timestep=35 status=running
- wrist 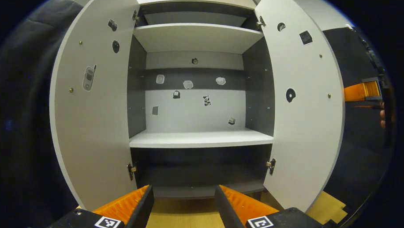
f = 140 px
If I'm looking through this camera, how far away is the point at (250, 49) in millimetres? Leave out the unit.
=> 578
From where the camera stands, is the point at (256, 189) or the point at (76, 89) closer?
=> point at (76, 89)
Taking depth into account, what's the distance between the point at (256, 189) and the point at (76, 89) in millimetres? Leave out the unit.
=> 554
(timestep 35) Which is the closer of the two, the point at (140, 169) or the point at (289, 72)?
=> point at (289, 72)
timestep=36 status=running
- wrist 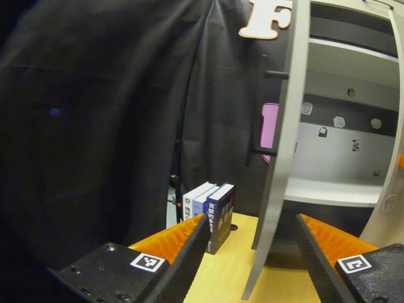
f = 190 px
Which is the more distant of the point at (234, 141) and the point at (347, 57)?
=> point at (234, 141)
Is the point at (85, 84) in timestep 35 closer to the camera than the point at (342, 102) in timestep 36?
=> yes
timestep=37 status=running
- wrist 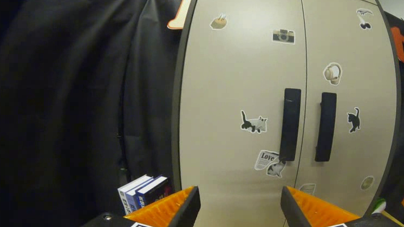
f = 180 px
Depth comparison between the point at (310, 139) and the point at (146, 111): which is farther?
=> point at (146, 111)
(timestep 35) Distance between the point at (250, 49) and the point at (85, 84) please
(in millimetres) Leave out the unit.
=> 655
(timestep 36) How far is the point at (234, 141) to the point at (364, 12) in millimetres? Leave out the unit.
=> 740
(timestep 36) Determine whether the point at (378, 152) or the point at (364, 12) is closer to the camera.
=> point at (364, 12)
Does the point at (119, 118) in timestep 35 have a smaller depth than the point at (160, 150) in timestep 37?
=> yes
